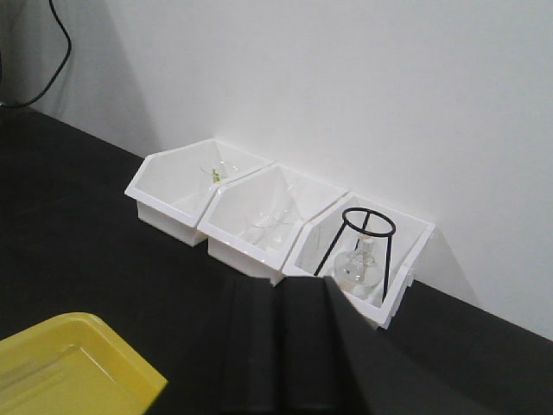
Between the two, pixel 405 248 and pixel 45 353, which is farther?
pixel 405 248

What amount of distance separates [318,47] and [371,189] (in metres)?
0.27

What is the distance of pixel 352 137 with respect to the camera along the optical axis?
75.3 cm

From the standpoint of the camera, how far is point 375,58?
695mm

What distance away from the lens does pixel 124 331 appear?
1.754 ft

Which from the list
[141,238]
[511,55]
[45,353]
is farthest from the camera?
[141,238]

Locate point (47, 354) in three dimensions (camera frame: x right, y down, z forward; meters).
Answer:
(-0.253, 0.178, 0.478)

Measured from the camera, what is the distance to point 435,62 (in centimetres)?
65.3

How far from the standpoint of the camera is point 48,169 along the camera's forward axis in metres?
0.89

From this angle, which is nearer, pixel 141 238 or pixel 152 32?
pixel 141 238

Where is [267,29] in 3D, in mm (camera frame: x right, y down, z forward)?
(-15, -301, 776)

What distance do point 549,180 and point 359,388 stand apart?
67.4 centimetres

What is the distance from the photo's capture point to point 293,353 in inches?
3.45

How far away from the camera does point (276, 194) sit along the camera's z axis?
0.84m

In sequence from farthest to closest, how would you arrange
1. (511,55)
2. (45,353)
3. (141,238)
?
(141,238), (511,55), (45,353)

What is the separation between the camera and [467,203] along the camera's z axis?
68.7cm

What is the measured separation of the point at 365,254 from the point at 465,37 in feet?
1.15

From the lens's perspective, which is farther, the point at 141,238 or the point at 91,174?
the point at 91,174

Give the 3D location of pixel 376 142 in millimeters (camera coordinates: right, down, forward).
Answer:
(174, -91, 734)

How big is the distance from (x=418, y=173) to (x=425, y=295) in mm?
208

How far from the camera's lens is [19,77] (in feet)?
3.89

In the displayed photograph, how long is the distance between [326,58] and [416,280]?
1.391 ft

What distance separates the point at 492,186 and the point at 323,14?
39.0cm
